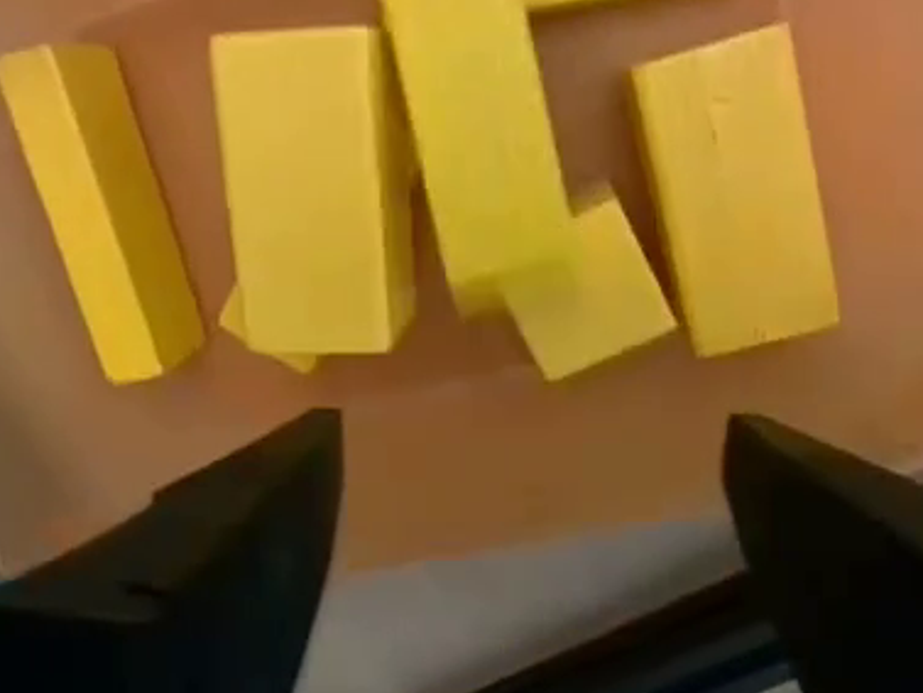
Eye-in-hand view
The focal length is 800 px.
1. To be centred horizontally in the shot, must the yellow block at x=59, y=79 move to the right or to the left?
right
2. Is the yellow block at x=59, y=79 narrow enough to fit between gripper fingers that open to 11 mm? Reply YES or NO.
NO
